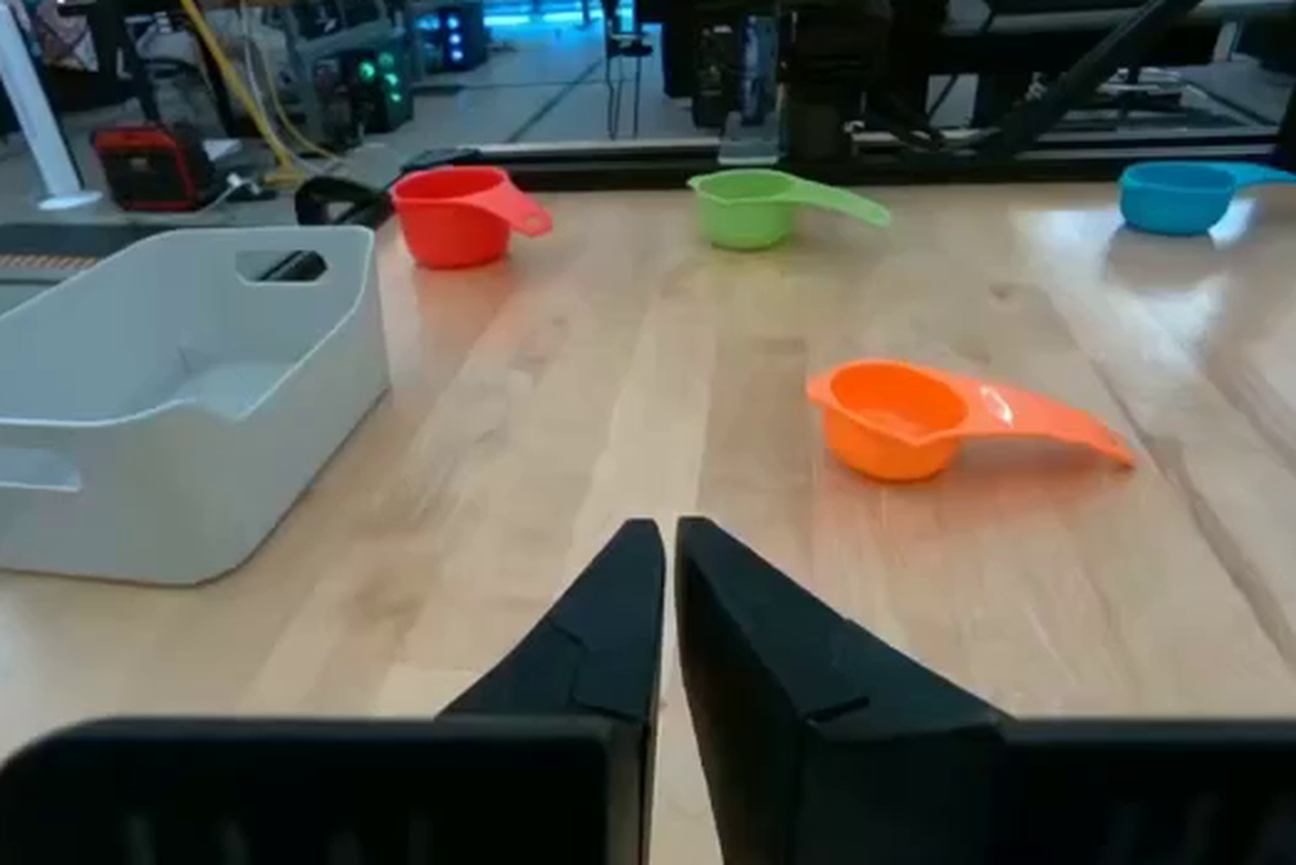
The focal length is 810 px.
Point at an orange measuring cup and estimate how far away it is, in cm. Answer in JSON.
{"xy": [903, 410], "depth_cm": 34.9}
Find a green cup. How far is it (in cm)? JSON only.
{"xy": [749, 199], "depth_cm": 58.8}
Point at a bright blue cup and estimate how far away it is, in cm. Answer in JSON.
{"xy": [1178, 194], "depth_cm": 51.1}
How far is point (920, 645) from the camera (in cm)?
26.0
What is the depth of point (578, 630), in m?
0.072
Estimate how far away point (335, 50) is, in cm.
399.9
